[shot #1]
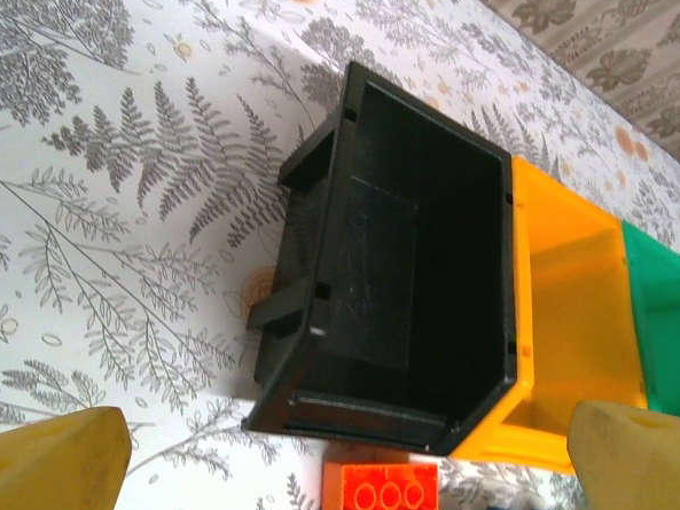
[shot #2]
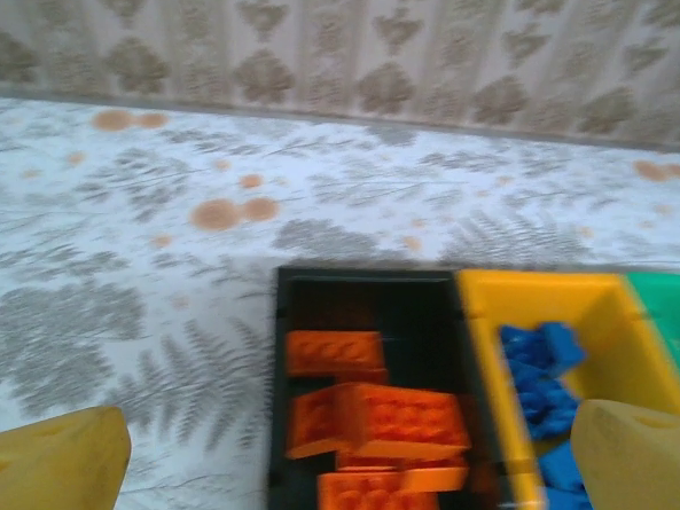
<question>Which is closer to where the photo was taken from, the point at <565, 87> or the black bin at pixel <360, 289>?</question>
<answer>the black bin at pixel <360, 289></answer>
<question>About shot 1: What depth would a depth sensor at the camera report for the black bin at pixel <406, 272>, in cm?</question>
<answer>30.5 cm</answer>
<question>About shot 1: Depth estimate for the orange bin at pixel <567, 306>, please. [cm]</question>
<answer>33.6 cm</answer>
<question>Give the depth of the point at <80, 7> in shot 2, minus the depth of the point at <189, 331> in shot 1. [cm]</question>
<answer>22.9 cm</answer>
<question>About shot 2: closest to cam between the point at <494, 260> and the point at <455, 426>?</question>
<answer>the point at <455, 426></answer>
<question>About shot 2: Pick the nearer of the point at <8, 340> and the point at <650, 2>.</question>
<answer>the point at <8, 340></answer>
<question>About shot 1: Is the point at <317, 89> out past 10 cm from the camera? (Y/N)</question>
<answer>Y</answer>
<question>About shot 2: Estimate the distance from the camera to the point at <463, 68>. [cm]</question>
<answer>50.9 cm</answer>
